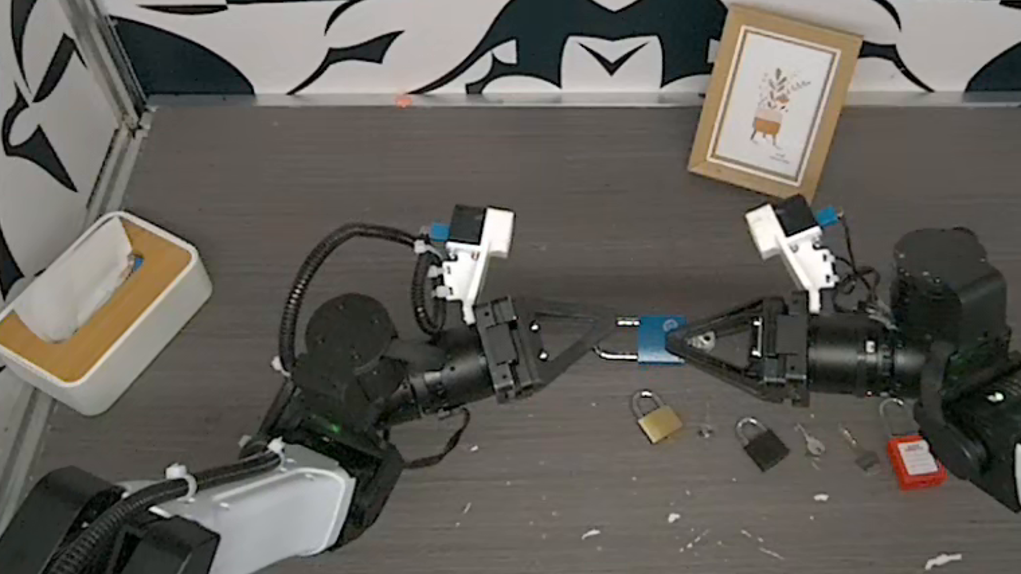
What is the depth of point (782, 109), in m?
1.12
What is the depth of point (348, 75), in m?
1.25
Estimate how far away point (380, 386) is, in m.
0.68
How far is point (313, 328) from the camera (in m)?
0.66
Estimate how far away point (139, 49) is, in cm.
123.2
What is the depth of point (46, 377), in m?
0.94
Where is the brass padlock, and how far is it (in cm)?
(661, 424), 97.5 cm
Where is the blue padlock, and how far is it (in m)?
(660, 339), 0.748 m
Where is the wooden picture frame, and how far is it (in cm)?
(775, 97), 111.7 cm
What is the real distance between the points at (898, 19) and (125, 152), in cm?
95.1
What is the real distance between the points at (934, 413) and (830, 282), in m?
0.13
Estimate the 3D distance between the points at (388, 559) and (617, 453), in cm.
22.6
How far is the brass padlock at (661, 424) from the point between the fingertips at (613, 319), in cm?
25.3
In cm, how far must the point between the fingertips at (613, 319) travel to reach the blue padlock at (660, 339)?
3.9
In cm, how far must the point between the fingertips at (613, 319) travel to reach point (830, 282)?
16.1
